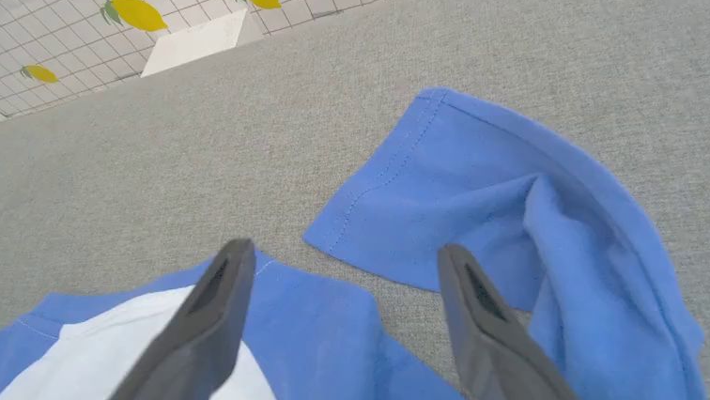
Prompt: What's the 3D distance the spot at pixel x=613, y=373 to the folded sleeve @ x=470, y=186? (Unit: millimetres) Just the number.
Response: 99

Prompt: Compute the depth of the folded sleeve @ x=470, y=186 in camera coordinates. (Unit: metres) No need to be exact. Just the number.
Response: 0.20

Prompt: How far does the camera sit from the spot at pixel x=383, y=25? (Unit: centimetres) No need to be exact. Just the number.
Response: 32

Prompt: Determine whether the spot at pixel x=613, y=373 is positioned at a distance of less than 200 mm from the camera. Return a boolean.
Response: true

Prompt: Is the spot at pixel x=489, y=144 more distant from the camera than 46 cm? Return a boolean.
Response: false

